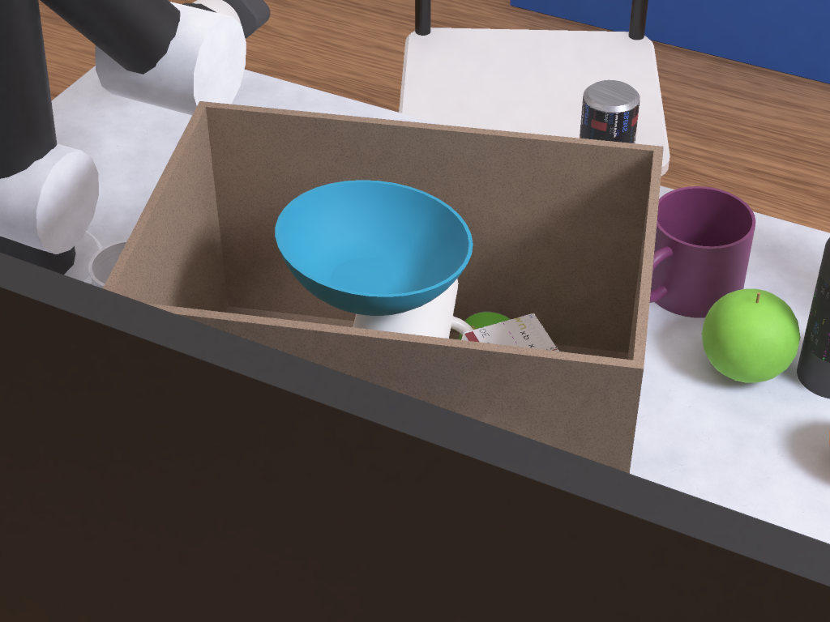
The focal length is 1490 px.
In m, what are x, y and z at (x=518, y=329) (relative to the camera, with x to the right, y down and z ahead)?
(0.083, 0.015, 1.204)

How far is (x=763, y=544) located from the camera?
56.4 cm

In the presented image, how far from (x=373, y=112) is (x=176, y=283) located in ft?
1.572

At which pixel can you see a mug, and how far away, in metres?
(699, 267), 1.319 metres

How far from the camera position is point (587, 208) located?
122.3 centimetres

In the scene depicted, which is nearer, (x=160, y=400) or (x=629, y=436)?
(x=160, y=400)

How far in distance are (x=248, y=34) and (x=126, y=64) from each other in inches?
7.72

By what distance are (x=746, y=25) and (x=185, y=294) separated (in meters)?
2.435

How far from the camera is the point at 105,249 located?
1307 mm

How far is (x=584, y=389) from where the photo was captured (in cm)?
100.9

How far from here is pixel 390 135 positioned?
1.210 metres

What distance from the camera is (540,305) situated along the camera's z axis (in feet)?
4.265

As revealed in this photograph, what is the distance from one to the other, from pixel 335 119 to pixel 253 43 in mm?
2378

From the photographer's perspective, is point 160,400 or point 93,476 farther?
point 93,476

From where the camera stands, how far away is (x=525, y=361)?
1.001m

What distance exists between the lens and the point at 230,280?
1.345m

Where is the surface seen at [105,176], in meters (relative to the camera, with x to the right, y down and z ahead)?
(-0.316, -0.137, 1.523)

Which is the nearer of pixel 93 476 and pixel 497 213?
pixel 93 476
